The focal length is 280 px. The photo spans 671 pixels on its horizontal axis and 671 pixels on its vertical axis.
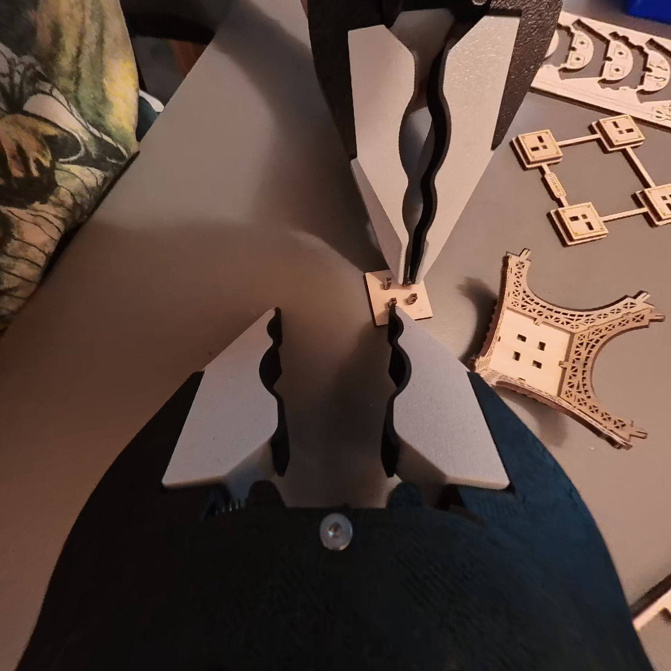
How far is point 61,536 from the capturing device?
126mm

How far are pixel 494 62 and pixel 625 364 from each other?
6.22 inches

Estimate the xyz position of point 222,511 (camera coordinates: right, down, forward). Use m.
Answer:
(-0.026, 0.040, 0.064)

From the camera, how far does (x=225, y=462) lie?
0.211 ft

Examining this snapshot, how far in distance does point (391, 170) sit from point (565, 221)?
0.396ft

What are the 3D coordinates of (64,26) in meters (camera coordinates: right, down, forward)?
(-0.143, -0.163, 0.149)

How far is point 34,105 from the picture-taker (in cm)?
14.6

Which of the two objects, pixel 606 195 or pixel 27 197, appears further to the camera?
pixel 606 195

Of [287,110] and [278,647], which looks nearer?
[278,647]

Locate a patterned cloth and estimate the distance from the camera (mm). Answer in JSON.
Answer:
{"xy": [54, 145], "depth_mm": 153}

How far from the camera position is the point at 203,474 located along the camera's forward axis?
6.2 cm

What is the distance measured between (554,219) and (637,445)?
13.0 cm

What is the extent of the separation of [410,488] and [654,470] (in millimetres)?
162

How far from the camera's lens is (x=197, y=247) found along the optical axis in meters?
0.167

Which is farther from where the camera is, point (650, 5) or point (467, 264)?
point (650, 5)

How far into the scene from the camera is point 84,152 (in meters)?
0.160

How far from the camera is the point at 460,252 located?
6.62 inches

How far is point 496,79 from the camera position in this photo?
10.8 cm
